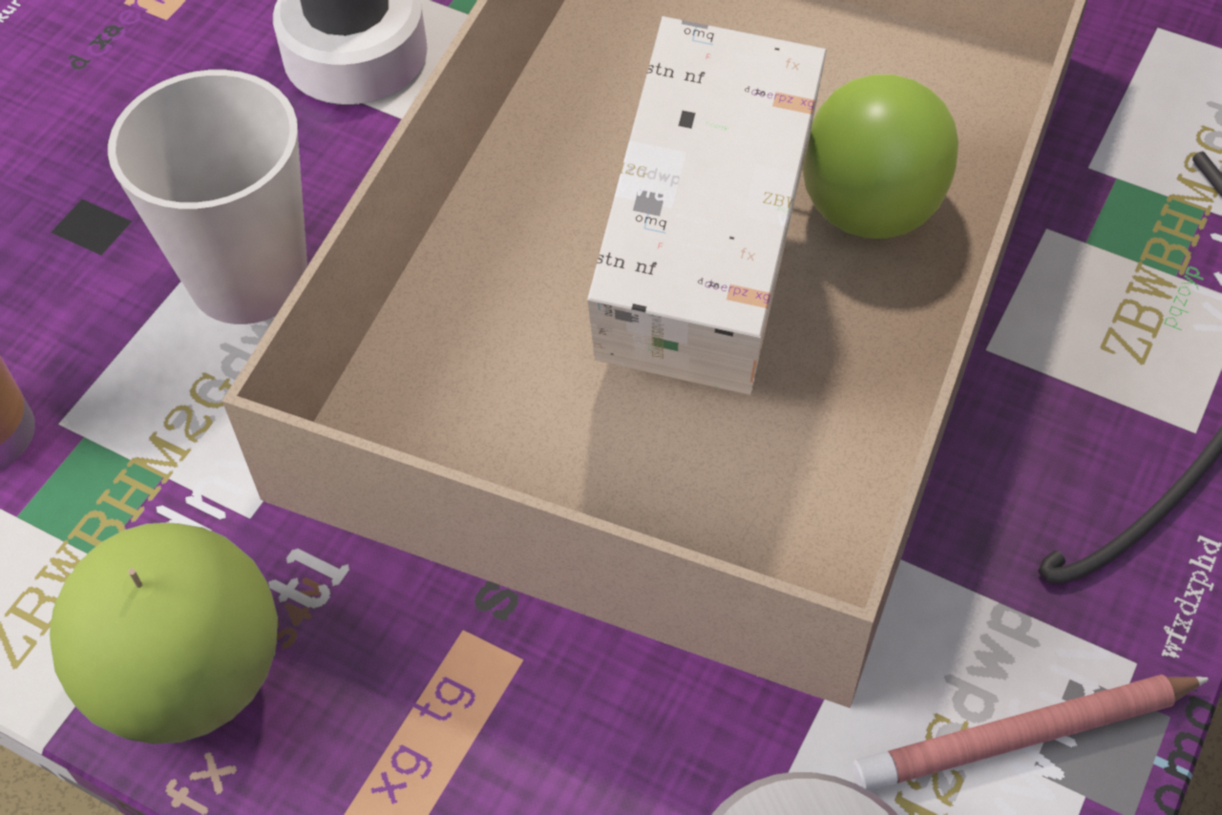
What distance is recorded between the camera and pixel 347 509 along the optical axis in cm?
65.8

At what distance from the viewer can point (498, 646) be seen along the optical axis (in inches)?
25.39

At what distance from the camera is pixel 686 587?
1.963ft

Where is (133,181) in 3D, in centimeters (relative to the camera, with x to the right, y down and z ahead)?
(-20.3, -9.6, 68.5)

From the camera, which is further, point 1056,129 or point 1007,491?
point 1056,129

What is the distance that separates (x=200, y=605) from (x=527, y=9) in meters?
0.363

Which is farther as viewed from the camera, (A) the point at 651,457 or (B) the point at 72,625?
(A) the point at 651,457

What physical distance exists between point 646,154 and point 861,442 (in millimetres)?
157

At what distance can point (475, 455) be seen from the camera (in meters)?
0.692

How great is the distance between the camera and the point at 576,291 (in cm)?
74.0

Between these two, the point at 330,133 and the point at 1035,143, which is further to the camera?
the point at 330,133

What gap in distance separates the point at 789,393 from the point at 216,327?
261mm

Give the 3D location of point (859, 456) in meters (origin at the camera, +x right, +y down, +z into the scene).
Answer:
(0.106, 0.021, 0.688)

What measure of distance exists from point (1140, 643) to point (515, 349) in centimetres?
29.1

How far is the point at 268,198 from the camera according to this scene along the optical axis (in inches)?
26.32

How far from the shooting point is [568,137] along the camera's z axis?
0.793 m

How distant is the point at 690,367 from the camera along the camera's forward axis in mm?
673

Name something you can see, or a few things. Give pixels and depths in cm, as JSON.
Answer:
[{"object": "marker", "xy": [1021, 731], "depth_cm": 60.8}]
